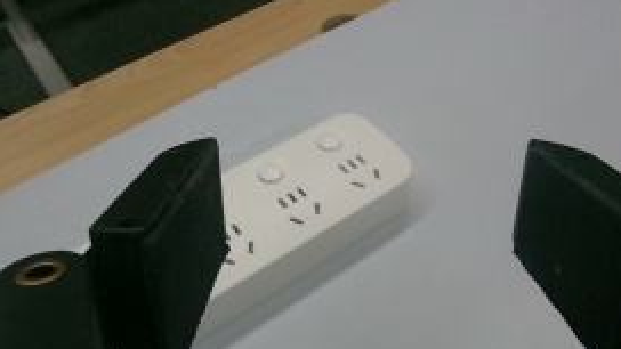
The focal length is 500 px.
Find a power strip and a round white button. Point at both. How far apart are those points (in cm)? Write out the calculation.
Power strip: at (320, 190), depth ≈ 28.1 cm
Round white button: at (270, 172), depth ≈ 28.8 cm
Difference in the image plane ≈ 3.1 cm
Depth difference = 28.8 − 28.1 = 0.7 cm
Straight-line distance = √(difference in the image plane² + depth difference²) = √(3.1² + 0.7²) = 3.2 cm
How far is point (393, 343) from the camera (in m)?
0.258
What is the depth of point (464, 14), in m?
0.448
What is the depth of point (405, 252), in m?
0.293
